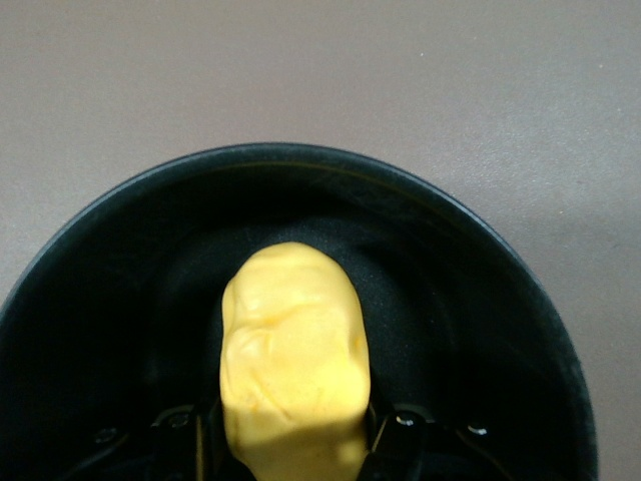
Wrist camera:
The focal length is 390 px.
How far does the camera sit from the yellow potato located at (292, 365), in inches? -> ~4.5 in.
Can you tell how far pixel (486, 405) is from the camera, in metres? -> ~0.158 m.
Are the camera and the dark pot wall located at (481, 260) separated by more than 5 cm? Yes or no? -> Yes.
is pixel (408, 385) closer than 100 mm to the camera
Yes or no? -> No.
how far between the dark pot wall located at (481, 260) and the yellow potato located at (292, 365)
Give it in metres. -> ~0.063 m.
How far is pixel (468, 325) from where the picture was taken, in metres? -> ~0.169 m.
